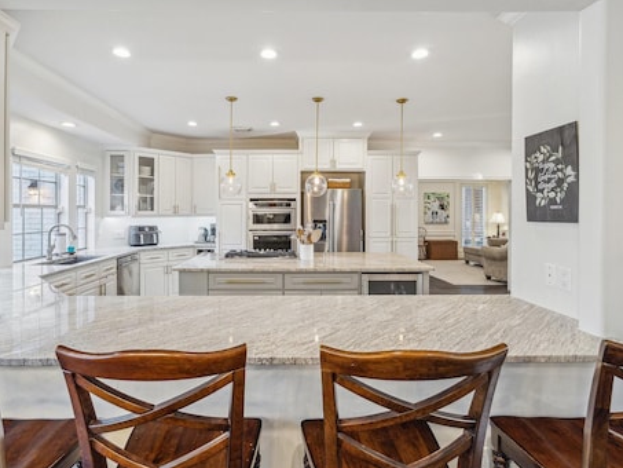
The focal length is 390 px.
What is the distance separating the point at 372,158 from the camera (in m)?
5.89

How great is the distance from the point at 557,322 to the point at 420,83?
269 cm

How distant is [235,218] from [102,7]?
434 cm

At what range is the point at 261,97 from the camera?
13.5 feet

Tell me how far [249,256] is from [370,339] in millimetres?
3009

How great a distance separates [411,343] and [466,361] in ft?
2.16

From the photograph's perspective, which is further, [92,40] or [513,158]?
[92,40]

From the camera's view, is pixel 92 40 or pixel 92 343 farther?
pixel 92 40

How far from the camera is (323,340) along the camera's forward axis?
59.4 inches

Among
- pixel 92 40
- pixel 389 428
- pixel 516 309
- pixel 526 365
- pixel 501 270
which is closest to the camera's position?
pixel 389 428

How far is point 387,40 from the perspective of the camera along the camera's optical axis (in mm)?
2778

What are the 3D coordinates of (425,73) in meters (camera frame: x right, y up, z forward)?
(1.00, 1.43, 3.51)

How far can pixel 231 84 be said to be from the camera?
3692 millimetres

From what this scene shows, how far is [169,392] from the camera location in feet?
4.81

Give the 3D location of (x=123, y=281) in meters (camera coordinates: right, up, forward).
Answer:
(-2.44, -0.61, 4.96)

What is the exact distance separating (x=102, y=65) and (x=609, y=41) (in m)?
3.35

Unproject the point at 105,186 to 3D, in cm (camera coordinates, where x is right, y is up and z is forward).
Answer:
(-295, 68, 538)

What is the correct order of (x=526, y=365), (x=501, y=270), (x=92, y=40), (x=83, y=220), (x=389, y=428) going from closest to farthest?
(x=389, y=428)
(x=526, y=365)
(x=92, y=40)
(x=83, y=220)
(x=501, y=270)

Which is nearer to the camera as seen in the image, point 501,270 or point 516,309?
point 516,309

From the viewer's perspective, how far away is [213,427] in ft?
3.07

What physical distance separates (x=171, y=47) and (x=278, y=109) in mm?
1897

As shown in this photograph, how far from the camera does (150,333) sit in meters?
1.53

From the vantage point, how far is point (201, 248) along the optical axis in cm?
626
